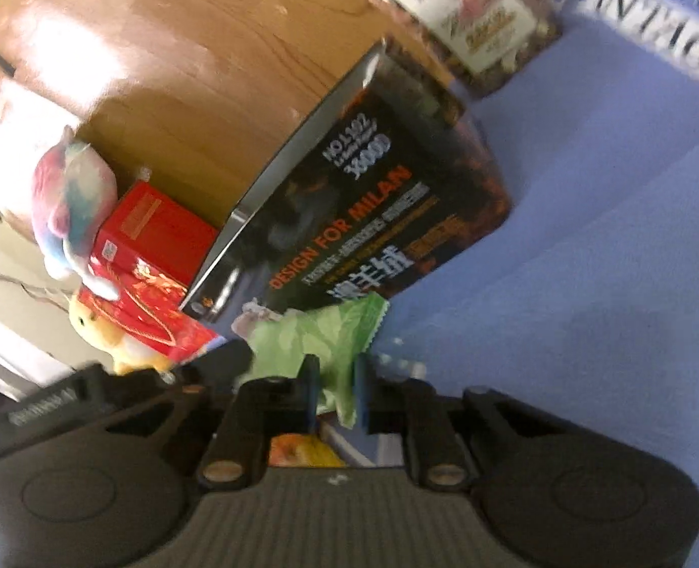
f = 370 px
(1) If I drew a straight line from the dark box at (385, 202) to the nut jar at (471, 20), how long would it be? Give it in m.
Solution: 0.153 m
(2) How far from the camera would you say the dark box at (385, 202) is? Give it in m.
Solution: 0.152 m
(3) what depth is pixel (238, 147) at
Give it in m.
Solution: 0.391 m
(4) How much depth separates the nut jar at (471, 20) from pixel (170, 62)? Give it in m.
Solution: 0.118 m
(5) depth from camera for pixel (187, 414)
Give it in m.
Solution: 0.074 m
